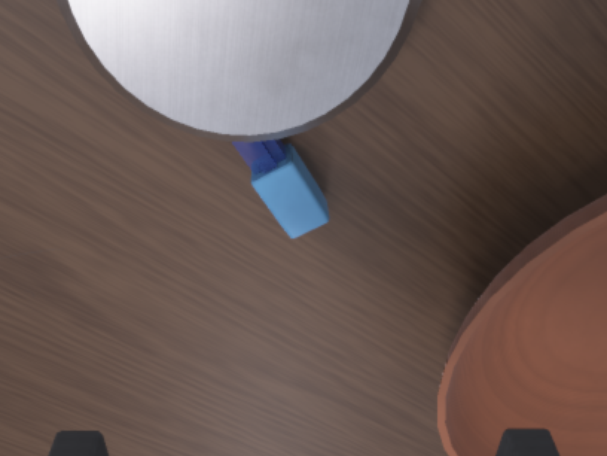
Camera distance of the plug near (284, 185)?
I'd say 18.7 cm.
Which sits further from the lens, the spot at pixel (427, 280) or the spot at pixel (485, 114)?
That would be the spot at pixel (427, 280).
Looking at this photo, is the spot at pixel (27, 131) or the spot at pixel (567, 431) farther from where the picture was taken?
The spot at pixel (567, 431) is deeper.
